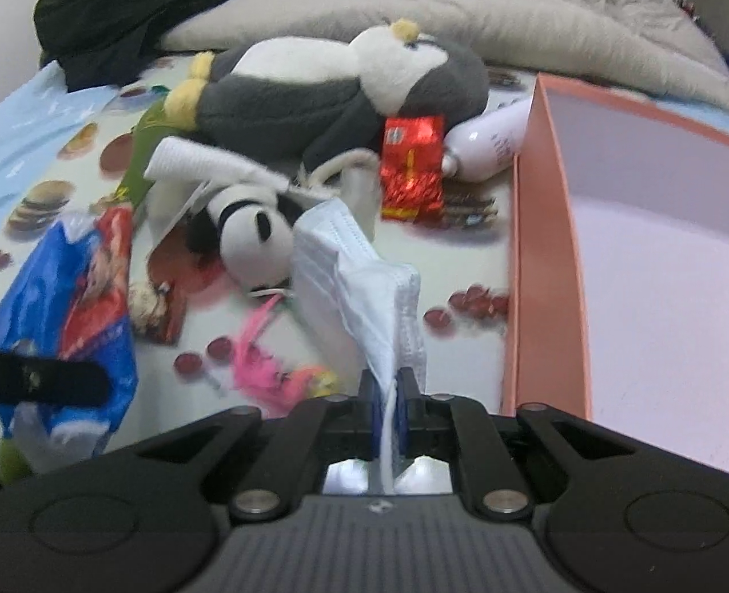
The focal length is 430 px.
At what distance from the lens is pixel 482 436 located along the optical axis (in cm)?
7.8

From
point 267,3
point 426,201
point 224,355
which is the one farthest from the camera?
point 267,3

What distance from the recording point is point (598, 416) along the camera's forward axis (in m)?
0.25

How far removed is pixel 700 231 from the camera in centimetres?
35.2

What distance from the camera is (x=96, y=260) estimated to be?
17.4 centimetres

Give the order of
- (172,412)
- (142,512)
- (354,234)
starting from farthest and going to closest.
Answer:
(172,412) > (354,234) > (142,512)

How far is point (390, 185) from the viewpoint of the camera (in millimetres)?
362

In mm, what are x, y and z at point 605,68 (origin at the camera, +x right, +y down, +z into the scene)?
(385, -364, 532)

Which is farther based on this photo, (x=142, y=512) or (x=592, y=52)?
(x=592, y=52)

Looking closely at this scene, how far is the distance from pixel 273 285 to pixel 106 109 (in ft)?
1.56

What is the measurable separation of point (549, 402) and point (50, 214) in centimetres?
50.2

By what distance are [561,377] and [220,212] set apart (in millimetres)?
258

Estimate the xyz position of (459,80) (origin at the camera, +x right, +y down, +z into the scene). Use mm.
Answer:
(90, -206, 363)

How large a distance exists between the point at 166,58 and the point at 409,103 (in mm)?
523

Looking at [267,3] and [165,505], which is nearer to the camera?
[165,505]

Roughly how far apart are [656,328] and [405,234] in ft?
0.74

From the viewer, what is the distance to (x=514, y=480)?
6.1cm

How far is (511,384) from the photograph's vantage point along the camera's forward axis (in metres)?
0.24

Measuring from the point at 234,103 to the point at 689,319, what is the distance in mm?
439

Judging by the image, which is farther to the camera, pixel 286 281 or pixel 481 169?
pixel 481 169

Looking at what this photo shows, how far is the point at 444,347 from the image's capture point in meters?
0.29

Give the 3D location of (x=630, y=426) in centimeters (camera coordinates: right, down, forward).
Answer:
(18.0, 9.1, 23.9)

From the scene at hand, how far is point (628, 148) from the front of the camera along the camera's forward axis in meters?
0.33
